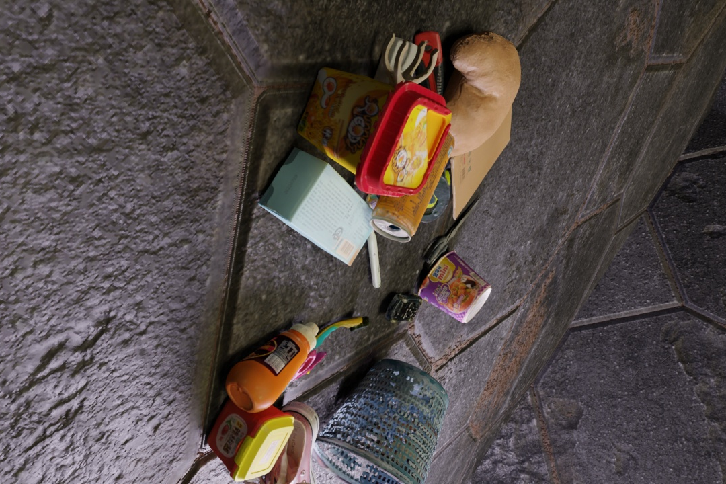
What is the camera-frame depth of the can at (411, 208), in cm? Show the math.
Edges: (449, 133), (400, 242)
Real size parallel to the image plane: about 14.9 cm
Size in the image = sqrt((449 - 400)^2 + (242 - 133)^2) = 120 px
Focal length: about 620 px
Distance from the camera = focal length * real size / size in the image = 620 * 14.9 / 120 = 77.0 cm
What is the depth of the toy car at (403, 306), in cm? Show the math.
Edges: (386, 307), (420, 307)
Real size parallel to the image plane: about 5.7 cm
Size in the image = 420 - 386 = 34 px
Distance from the camera = focal length * real size / size in the image = 620 * 5.7 / 34 = 103.9 cm
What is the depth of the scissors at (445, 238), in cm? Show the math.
Edges: (480, 198), (424, 256)
Real size parallel to the image plane: about 14.7 cm
Size in the image = sqrt((480 - 424)^2 + (256 - 198)^2) = 81 px
Distance from the camera = focal length * real size / size in the image = 620 * 14.7 / 81 = 112.5 cm
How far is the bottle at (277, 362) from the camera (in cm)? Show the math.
Edges: (312, 322), (240, 409)
Real size parallel to the image plane: about 14.5 cm
Size in the image = sqrt((312 - 240)^2 + (409 - 322)^2) = 113 px
Distance from the camera = focal length * real size / size in the image = 620 * 14.5 / 113 = 79.6 cm
